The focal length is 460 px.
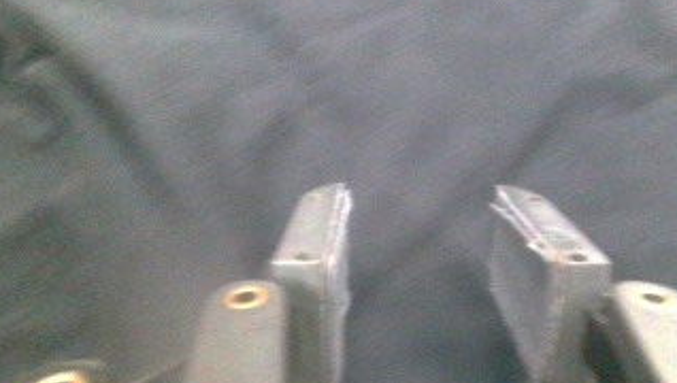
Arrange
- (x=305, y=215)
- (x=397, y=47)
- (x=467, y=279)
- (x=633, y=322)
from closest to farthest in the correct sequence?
(x=633, y=322) < (x=305, y=215) < (x=467, y=279) < (x=397, y=47)

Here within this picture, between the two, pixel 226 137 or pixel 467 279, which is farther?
pixel 226 137

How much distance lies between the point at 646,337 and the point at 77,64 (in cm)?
24.0

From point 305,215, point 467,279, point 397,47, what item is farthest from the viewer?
point 397,47

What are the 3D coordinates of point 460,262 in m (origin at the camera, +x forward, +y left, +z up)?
(0.162, -0.044, -0.026)

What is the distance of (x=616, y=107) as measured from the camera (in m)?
0.183

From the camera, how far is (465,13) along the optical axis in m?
0.216

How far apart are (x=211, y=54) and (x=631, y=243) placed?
0.192m

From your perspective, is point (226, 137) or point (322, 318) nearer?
point (322, 318)

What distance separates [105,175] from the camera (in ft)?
0.644

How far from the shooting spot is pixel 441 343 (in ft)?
0.495

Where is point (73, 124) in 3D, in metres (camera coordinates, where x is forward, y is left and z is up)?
(0.211, 0.115, 0.029)

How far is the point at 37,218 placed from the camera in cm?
19.4

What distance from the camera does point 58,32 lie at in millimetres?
231

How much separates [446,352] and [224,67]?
15.3 centimetres

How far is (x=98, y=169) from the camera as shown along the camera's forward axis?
0.650ft

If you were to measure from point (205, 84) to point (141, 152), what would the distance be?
40 millimetres

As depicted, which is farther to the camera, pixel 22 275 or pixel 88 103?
pixel 88 103

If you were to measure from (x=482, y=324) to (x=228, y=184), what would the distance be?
0.109 m

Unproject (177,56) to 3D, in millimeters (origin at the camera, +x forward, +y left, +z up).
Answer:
(217, 73, 62)

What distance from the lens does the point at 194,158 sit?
0.192 meters

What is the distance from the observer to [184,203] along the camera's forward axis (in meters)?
0.185
